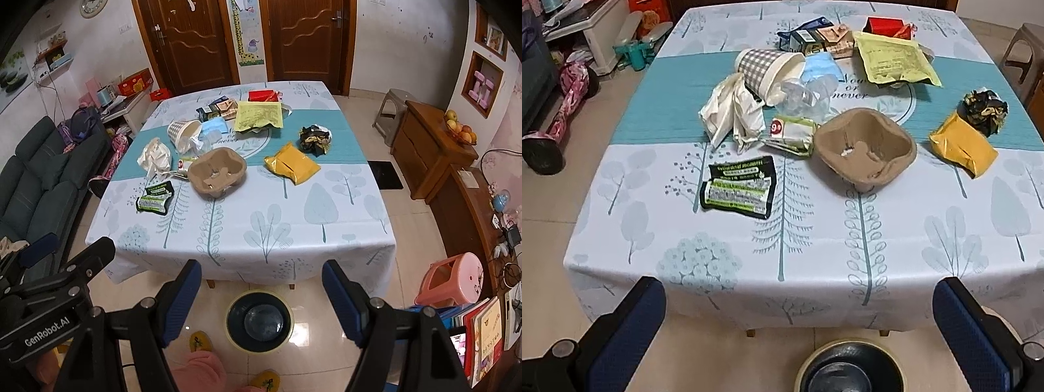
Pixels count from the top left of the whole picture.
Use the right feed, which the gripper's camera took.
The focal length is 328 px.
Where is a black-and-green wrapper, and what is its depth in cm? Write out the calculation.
Pixel: (738, 189)
Edges: (733, 212), (742, 160)
Size in pixels = √((742 − 733)² + (212 − 160)²) = 53 px
Real size ≈ 6.1 cm
Distance = focal length × real size / size in pixels = 328 × 6.1 / 53 = 37.8 cm
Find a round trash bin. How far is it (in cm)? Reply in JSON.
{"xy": [849, 390], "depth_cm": 76.6}
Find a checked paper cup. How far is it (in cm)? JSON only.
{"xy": [768, 71], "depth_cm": 42.1}
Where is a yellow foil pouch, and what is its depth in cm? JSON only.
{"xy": [963, 147], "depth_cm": 37.6}
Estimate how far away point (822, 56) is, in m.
0.49
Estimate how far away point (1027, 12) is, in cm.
179.0
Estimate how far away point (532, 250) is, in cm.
103.6
